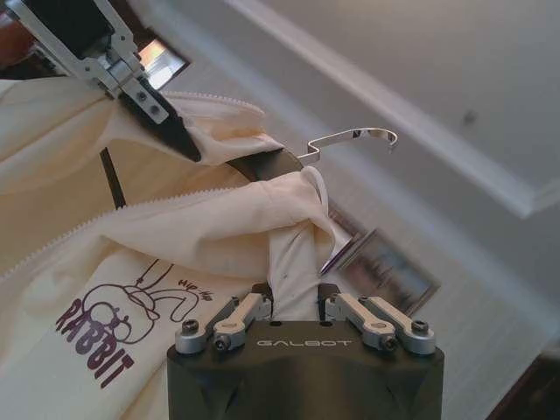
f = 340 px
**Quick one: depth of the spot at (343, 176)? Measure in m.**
3.26 metres from the camera.

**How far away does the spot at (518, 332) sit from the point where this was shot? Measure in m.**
About 2.65 metres.

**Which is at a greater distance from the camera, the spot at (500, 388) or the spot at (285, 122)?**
The spot at (285, 122) lies farther out.

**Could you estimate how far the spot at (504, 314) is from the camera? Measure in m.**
Roughly 2.69 metres from the viewpoint.

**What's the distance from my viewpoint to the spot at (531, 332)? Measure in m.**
Estimated at 2.64 metres.

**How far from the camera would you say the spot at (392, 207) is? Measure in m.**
That's 3.11 metres.

